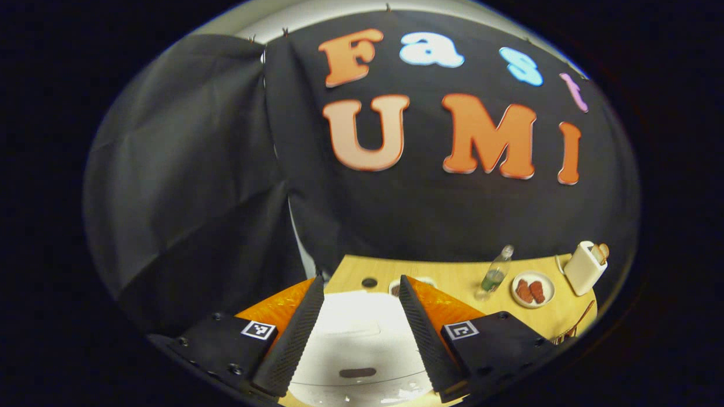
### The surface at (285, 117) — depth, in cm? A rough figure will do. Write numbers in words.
seventy-four centimetres

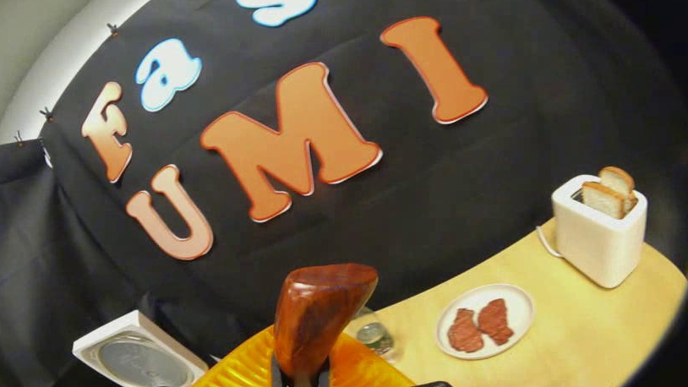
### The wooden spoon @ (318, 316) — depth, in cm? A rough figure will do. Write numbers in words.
eight centimetres

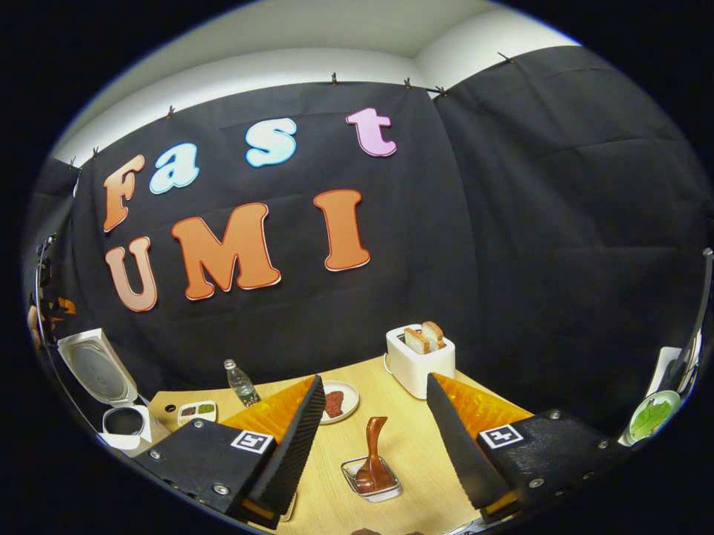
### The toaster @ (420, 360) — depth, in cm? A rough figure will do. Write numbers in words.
fifty centimetres

